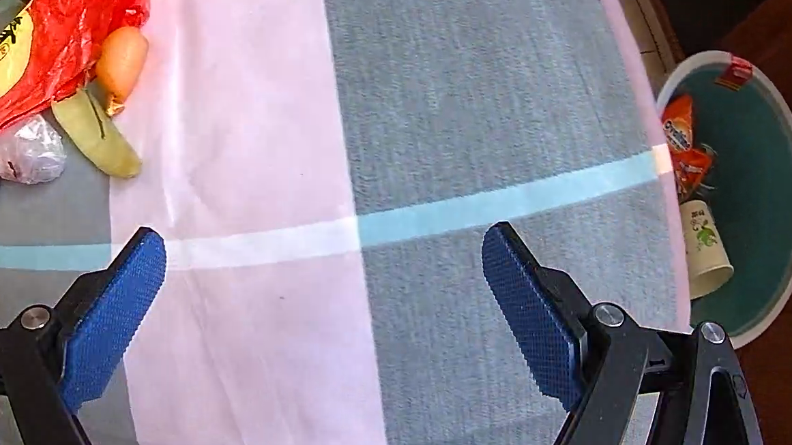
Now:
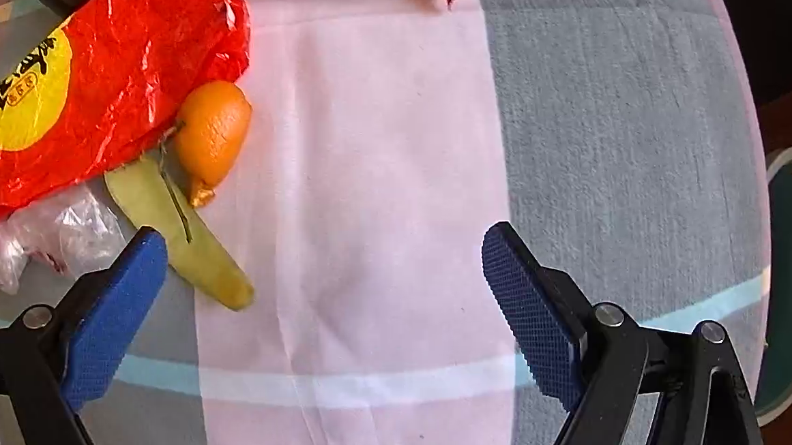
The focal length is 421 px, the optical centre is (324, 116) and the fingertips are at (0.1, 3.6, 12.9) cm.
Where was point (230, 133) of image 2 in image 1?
[132, 60]
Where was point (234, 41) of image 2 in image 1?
out of view
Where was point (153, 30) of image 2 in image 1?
[86, 1]
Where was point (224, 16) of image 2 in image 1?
out of view
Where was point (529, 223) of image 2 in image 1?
[355, 100]
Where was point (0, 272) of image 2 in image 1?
out of view
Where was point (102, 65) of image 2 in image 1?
[53, 31]
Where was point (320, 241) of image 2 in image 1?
[193, 130]
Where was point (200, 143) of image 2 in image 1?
[112, 70]
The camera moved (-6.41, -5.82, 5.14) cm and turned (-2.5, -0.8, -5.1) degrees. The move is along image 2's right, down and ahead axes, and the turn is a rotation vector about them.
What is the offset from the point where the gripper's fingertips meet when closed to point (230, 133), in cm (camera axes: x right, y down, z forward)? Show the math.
Match in image 1: (132, 60)
Lens distortion: too large to triangulate
Estimated depth ~ 16.3 cm
Right of the camera = (x - centre x) * depth / focal length = (230 - 324) * 16.3 / 421 = -3.6 cm
Down from the camera = (y - centre y) * depth / focal length = (133 - 116) * 16.3 / 421 = 0.7 cm
From the fingertips = (right, down, depth) - fingertips = (-3.6, 0.7, 16.3) - (0.1, 3.6, 12.9) = (-3.7, -2.9, 3.4) cm
Between the fingers? no
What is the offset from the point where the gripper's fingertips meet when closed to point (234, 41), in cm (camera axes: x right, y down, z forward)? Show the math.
Match in image 1: out of view, so can't triangulate
Estimated depth ~ 17.2 cm
Right of the camera ~ -3.8 cm
Down from the camera ~ -3.2 cm
From the fingertips = (right, down, depth) - fingertips = (-3.8, -3.2, 17.2) - (0.1, 3.6, 12.9) = (-3.9, -6.8, 4.3) cm
Between the fingers? no
